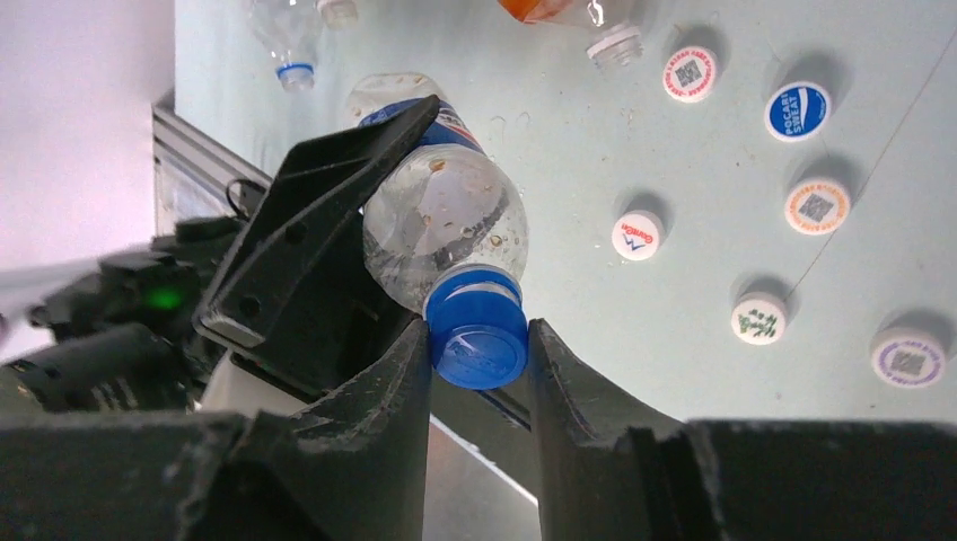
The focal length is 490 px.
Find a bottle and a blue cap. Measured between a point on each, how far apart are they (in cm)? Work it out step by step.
Bottle: pixel (444, 213), depth ~ 17.3 cm
Blue cap: pixel (473, 304), depth ~ 13.8 cm
Difference in the image plane ~ 3.2 cm
Depth difference = 17.3 - 13.8 = 3.5 cm
Total distance = sqrt(difference in the image plane**2 + depth difference**2) = sqrt(3.2**2 + 3.5**2) = 4.7 cm
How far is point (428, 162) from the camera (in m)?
0.182
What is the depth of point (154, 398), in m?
0.222
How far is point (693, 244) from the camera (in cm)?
30.0
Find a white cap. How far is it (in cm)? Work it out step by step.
Location: (818, 200)
Edges: (817, 177), (817, 234)
Apparent size = 234 - 177 = 57 px
True size ~ 3.0 cm
Depth = focal length * true size / apparent size = 490 * 3.0 / 57 = 25.8 cm
